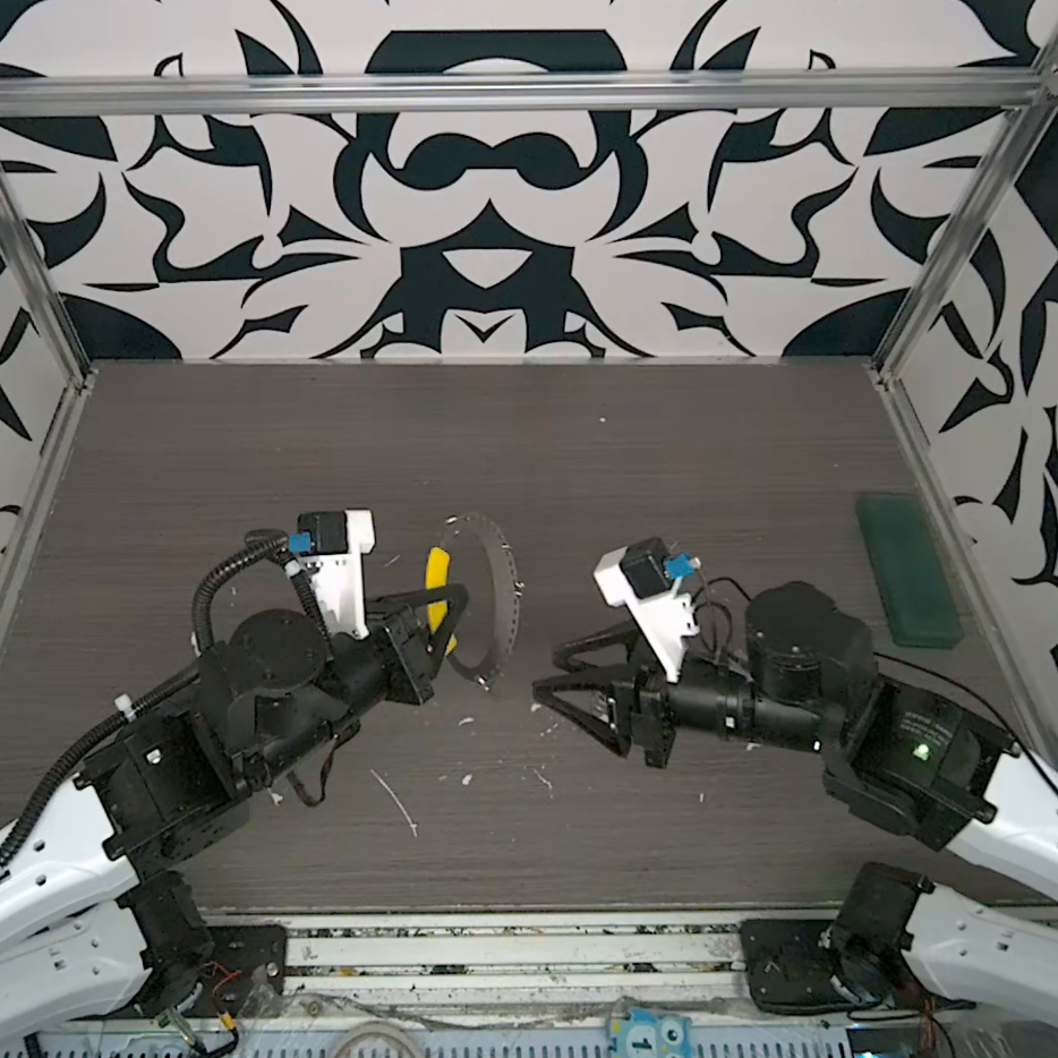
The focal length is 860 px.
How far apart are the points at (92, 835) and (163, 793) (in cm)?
4.2
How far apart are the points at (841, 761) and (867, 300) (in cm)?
85.1
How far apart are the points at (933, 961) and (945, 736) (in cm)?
22.7
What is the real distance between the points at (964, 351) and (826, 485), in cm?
24.8
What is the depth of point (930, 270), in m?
1.136
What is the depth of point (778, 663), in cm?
51.6
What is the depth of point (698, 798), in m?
0.853
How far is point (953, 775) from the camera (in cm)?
49.9
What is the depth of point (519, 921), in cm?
79.1
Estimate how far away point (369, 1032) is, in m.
0.709
